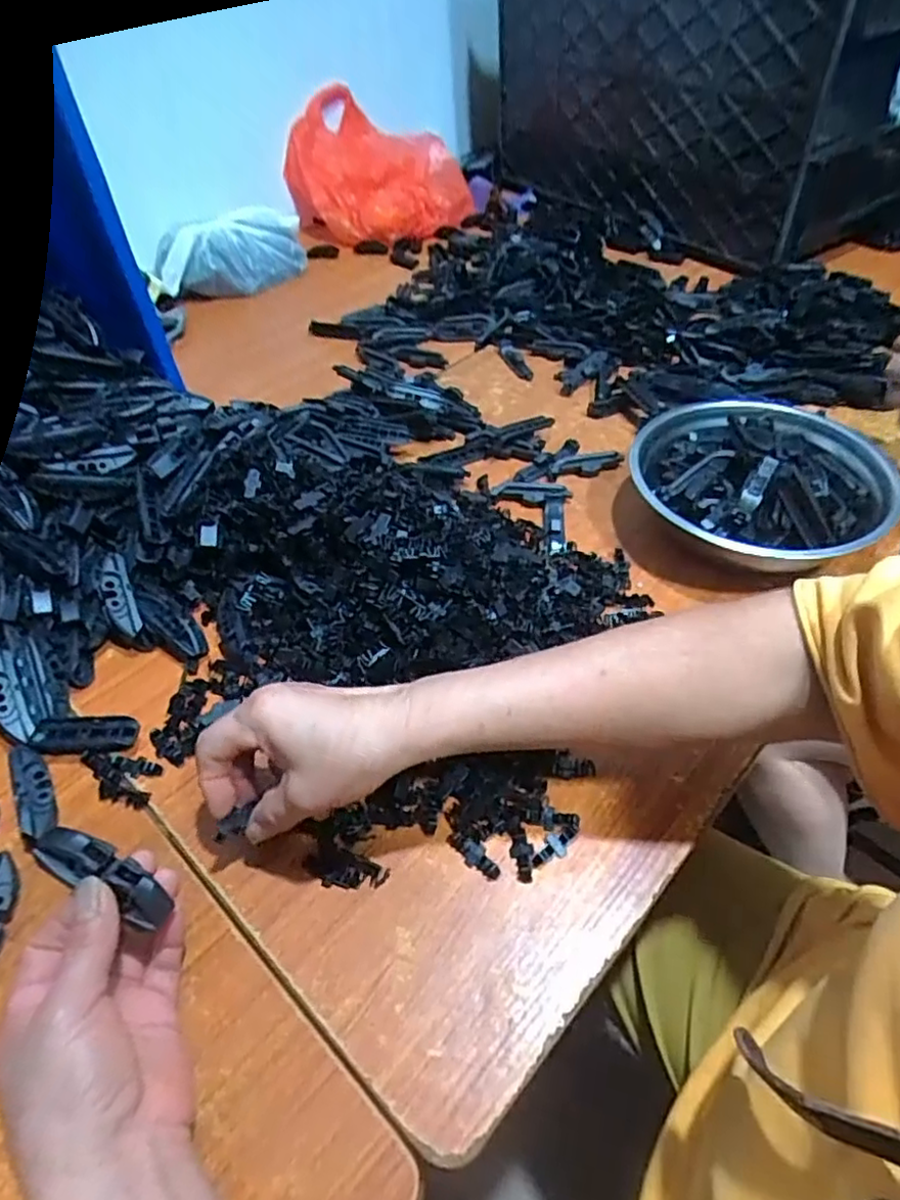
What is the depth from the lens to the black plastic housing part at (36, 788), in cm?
42.0
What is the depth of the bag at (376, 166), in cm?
106.5
